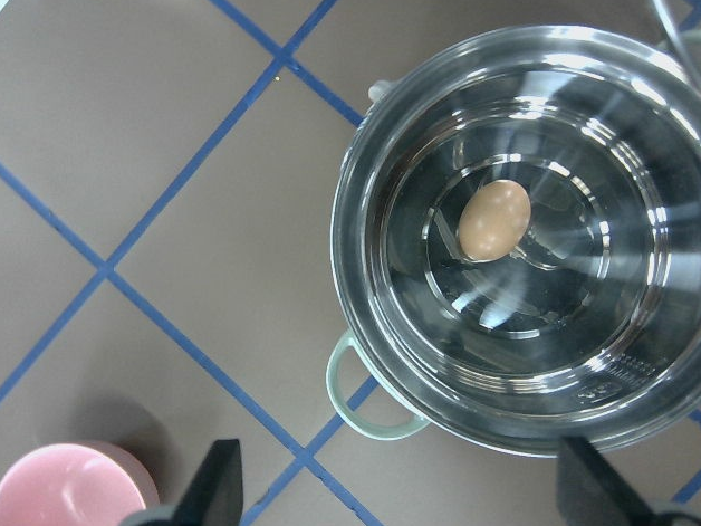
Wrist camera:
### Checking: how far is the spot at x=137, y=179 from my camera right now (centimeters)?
~45.4 cm

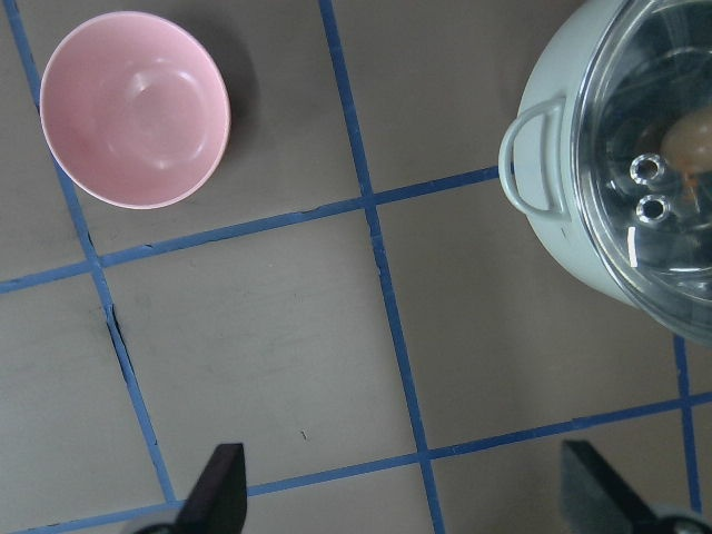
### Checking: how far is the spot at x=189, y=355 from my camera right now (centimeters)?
~45.2 cm

